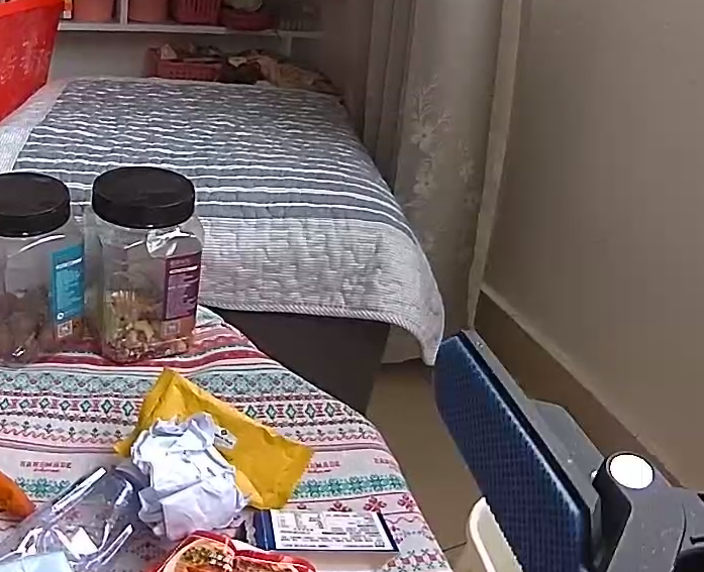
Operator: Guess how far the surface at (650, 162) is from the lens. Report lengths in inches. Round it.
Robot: 33 inches.
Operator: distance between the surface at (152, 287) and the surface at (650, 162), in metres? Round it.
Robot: 0.71 metres.
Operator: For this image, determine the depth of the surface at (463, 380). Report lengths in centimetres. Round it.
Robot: 11 centimetres.
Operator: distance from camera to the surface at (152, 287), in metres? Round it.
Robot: 0.53 metres.
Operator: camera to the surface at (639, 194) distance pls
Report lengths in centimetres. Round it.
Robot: 85 centimetres.
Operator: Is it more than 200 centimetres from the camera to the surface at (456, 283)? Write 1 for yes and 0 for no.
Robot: 0
